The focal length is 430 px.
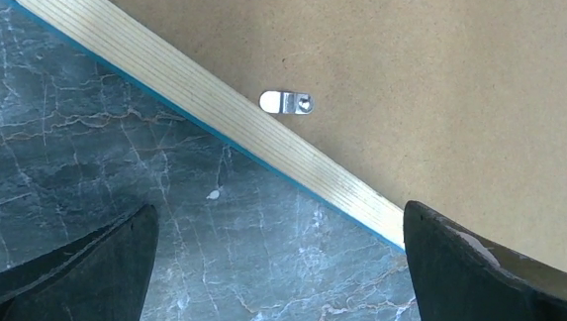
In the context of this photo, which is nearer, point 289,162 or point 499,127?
point 289,162

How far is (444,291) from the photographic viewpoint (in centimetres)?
11.1

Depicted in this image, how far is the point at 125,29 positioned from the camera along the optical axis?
0.444ft

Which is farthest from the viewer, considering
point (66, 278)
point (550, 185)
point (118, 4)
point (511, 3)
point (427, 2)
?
point (550, 185)

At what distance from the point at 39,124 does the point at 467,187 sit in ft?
0.621

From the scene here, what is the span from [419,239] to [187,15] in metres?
0.103

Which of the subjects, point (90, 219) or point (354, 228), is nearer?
point (90, 219)

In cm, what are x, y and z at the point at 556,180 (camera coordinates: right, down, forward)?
(16.1, 1.2, 25.0)

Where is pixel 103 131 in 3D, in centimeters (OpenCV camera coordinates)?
(-6.0, -1.0, 14.1)

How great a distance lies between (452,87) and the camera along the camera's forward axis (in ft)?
0.646

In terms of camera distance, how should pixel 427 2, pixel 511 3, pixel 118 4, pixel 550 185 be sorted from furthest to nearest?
pixel 550 185 > pixel 511 3 > pixel 427 2 > pixel 118 4

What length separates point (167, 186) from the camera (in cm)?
15.4

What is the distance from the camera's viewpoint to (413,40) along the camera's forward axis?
181 millimetres

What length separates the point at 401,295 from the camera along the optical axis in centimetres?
21.9

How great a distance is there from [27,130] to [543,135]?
0.247 metres

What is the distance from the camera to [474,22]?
0.196m

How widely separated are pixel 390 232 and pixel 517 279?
12.0 centimetres

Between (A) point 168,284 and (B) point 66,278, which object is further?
(A) point 168,284

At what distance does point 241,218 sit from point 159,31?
7.6 cm

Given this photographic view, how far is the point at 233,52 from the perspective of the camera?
151 mm

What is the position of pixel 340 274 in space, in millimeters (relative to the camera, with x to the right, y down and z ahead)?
(27, 53, 198)

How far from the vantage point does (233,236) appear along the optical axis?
6.65 inches

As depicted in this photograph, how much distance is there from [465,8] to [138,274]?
0.175 meters
